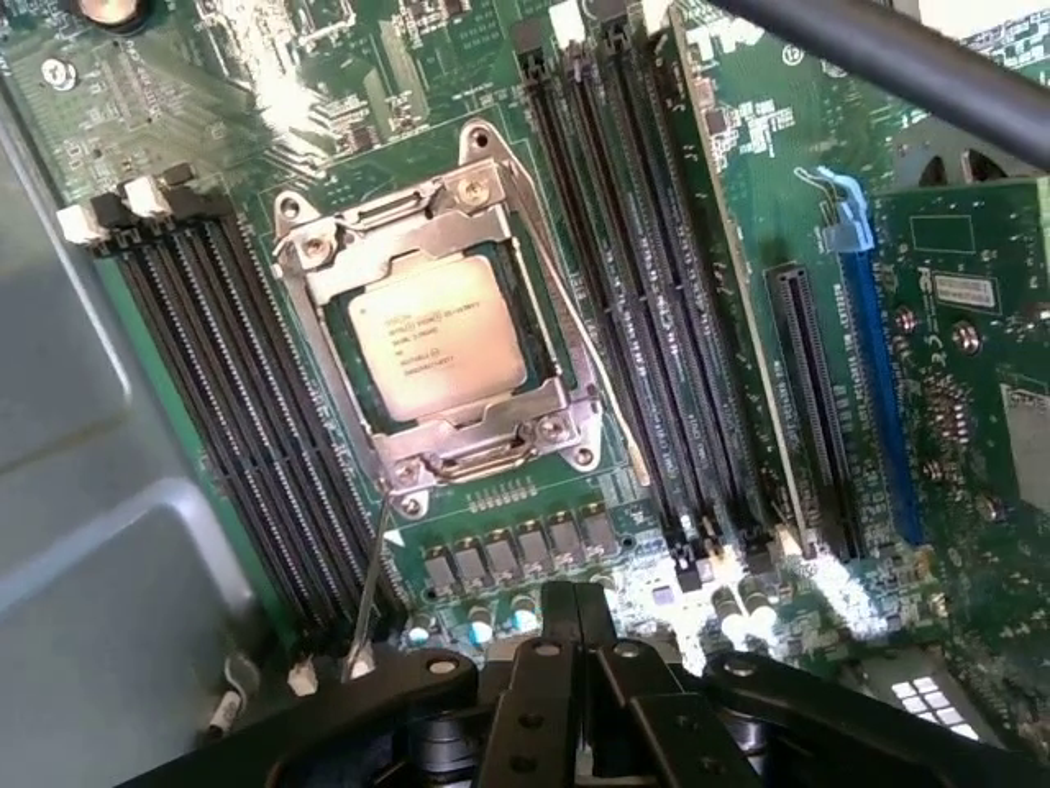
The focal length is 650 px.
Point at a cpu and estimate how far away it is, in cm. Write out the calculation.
Pixel: (435, 337)
Edges: (365, 360), (508, 312)
Size in pixels = √((508 − 365)² + (360 − 312)²) = 151 px
Actual size ≈ 4.3 cm
Depth = focal length × actual size / size in pixels = 650 × 4.3 / 151 = 18.5 cm
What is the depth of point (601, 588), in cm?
14.0
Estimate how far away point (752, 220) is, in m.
0.175
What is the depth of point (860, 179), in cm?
16.1
